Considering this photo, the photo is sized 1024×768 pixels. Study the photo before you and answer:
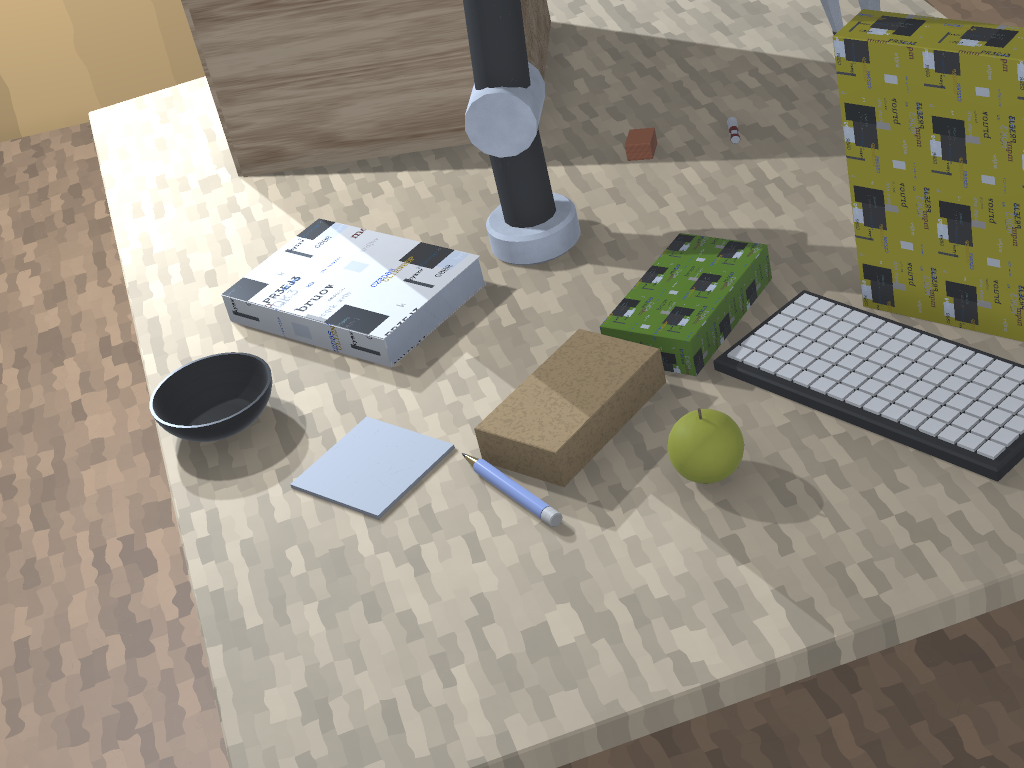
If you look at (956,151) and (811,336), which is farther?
(811,336)

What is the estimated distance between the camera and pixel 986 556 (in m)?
1.436

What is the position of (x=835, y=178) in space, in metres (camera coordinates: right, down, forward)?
(0.333, -0.212, 1.932)

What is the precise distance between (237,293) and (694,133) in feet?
1.764

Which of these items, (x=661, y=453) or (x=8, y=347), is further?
(x=8, y=347)

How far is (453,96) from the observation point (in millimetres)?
2125

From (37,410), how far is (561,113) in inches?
56.42

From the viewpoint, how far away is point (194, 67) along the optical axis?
13.550 feet

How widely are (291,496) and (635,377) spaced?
325 millimetres

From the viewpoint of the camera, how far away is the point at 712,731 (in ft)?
7.629

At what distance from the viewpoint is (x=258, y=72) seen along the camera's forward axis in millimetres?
2123

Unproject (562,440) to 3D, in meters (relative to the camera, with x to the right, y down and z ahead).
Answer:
(0.043, 0.048, 1.598)

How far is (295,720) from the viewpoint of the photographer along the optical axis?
1443 mm

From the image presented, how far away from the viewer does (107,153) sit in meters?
2.334

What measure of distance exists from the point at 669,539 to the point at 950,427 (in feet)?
0.820

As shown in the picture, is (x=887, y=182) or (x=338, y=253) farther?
(x=338, y=253)

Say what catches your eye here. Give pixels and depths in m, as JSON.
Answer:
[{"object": "block", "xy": [641, 144], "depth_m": 2.034}, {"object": "marker", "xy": [515, 491], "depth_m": 1.598}]

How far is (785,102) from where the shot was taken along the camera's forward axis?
208.6 cm
